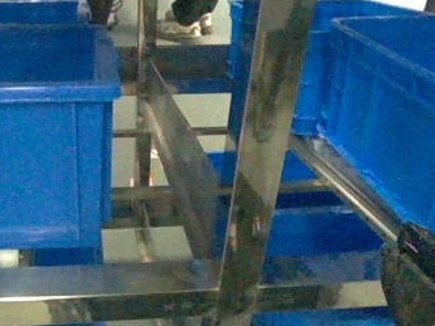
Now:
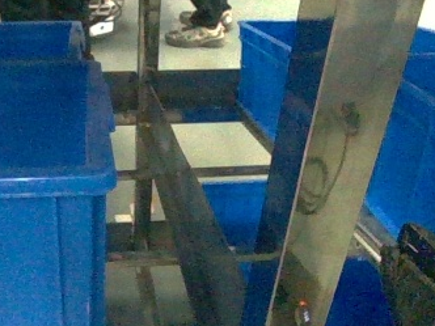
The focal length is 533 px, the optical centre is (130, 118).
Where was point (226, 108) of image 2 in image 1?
[217, 80]
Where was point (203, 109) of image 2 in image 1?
[197, 81]
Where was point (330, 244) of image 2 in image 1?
[275, 121]
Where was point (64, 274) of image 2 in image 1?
[79, 169]
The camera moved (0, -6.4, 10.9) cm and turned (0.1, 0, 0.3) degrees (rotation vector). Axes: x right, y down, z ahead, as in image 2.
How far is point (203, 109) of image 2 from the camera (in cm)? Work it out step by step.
Same point in image 1: (197, 81)
Lens distortion: small
Without the rotation = (197, 81) rotated by (-0.1, 0, -0.3) degrees = (197, 82)
Disparity in y = 82 - 109 = -27 px
Pixels from centre = 82 - 118 = -36 px
Depth = (focal length * move down - pixels from centre * move ahead) / disparity = (533 * (-6.4) - (-36) * 10.9) / (-27) = (-3411.2 - (-392.4)) / (-27) = -3018.8 / (-27) = 111.8 cm
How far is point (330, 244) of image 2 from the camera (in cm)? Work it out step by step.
Same point in image 1: (275, 121)
Lens distortion: small
Without the rotation = (275, 121) rotated by (-0.1, 0, -0.3) degrees = (275, 121)
Disparity in y = 121 - 244 = -123 px
Pixels from centre = 121 - 118 = 3 px
Depth = (focal length * move down - pixels from centre * move ahead) / disparity = (533 * (-6.4) - 3 * 10.9) / (-123) = (-3411.2 - 32.7) / (-123) = -3443.9 / (-123) = 28.0 cm
